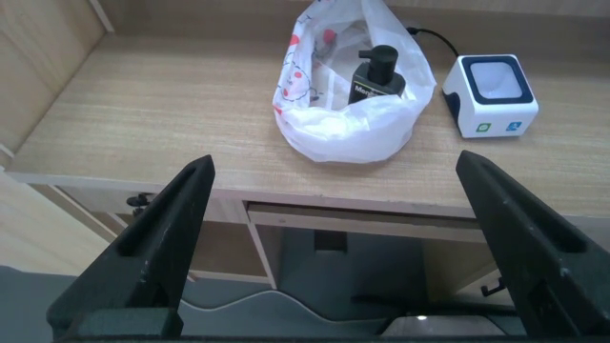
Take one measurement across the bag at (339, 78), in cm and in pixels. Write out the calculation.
Actual span ≈ 20.7 cm
Endpoints: (283, 62), (427, 103)
Span in the image = √((427 - 283)² + (103 - 62)²) = 150 px
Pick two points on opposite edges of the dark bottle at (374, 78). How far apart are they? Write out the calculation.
Actual span ≈ 5.3 cm
Endpoints: (370, 50), (377, 94)
Span in the image = √((377 - 370)² + (94 - 50)²) = 45 px
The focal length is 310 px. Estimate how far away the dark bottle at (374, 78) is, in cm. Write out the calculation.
Distance from the camera = focal length · actual span / span in the image = 310 · 5.3 / 45 = 36.5 cm
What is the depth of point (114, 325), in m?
0.063
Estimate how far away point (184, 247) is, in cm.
9.8
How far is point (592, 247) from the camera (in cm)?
7.9
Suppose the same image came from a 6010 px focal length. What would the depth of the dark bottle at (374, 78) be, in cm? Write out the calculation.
Distance from the camera = focal length · actual span / span in the image = 6010 · 5.3 / 45 = 707.8 cm
